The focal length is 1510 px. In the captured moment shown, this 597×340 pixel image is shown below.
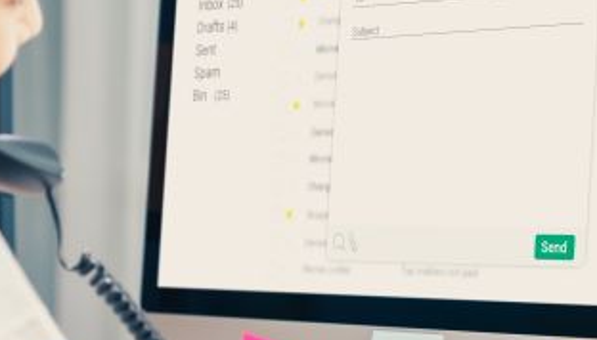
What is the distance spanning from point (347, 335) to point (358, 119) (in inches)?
6.3

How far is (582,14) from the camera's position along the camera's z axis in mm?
1045

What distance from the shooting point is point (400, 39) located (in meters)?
1.12

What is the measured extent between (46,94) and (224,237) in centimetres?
149

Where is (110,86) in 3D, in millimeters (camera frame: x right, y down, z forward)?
(-316, -139, 2517)

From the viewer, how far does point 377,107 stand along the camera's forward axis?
3.70ft

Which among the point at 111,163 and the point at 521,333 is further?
the point at 111,163

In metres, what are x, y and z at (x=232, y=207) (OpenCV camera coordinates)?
(-0.05, 0.03, 1.20)

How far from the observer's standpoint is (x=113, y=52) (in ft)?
8.25

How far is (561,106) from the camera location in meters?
1.04

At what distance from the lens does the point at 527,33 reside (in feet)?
3.50

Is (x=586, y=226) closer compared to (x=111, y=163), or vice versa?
(x=586, y=226)

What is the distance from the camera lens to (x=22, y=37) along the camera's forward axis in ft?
3.31

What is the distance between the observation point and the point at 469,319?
42.2 inches

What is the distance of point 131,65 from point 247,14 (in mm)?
1270

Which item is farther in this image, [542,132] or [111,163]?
[111,163]

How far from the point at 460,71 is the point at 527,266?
0.48 feet

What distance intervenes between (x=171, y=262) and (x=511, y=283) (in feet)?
0.98

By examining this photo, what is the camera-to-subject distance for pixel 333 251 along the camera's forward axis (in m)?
1.14

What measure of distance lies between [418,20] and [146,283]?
32 cm

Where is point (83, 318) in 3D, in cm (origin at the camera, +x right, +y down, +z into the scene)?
(-36, 25, 256)
